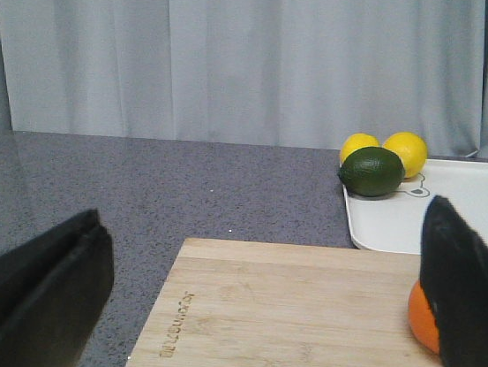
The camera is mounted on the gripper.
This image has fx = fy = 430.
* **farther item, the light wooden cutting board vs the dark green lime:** the dark green lime
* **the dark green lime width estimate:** 3.0 in
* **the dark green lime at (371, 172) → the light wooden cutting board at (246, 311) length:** 10.6 in
